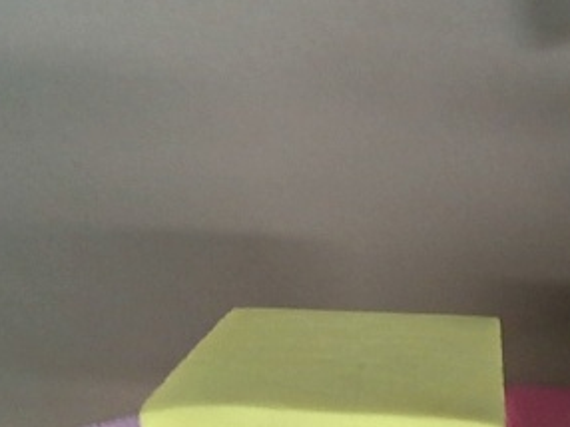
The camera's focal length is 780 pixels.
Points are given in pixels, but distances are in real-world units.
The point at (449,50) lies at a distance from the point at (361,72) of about 35 millimetres.
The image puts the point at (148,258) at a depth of 328 millimetres.
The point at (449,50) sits 289 millimetres from the camera.
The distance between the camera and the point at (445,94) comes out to 293 millimetres.
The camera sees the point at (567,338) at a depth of 309 millimetres.
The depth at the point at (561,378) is 314 millimetres.
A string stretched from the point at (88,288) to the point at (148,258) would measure 30 millimetres.
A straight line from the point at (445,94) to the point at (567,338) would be 113 millimetres long.
